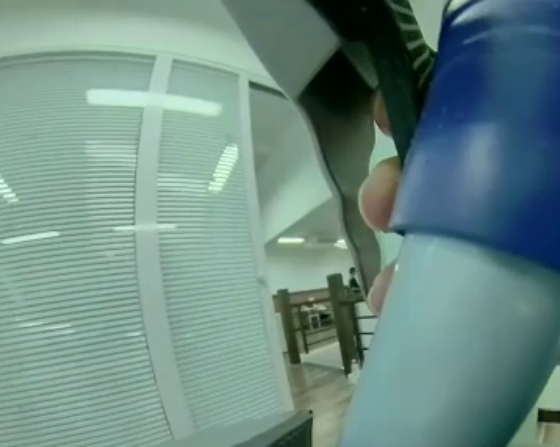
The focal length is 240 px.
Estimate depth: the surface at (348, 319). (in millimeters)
2684 millimeters
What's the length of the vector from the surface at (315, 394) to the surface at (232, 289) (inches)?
80.9 inches
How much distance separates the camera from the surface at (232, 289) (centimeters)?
101.1 centimeters
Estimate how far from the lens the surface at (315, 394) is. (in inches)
84.8 inches
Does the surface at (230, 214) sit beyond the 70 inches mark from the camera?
No
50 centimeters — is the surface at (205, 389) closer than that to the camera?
No
